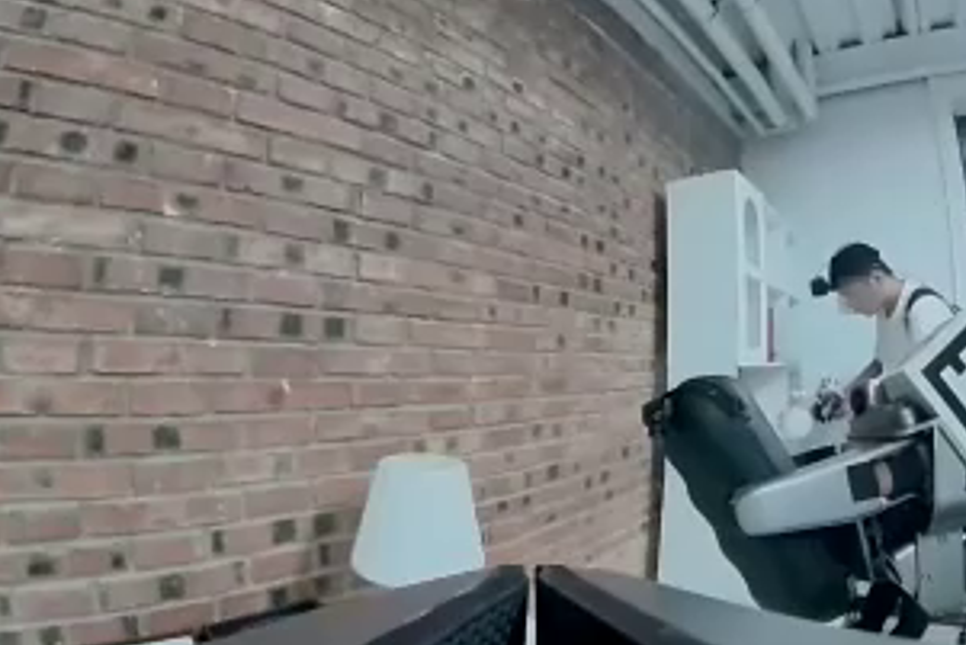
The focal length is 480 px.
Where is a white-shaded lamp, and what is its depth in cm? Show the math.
Position in the image: (418, 527)
Endpoints: (360, 528), (474, 506)
Apparent size = √((474 − 360)² + (528 − 506)²) = 116 px
True size ≈ 18.4 cm
Distance from the camera = focal length × true size ÷ apparent size = 480 × 18.4 ÷ 116 = 76.1 cm
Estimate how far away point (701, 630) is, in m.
0.075
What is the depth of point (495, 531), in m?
1.112
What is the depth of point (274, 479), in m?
0.745
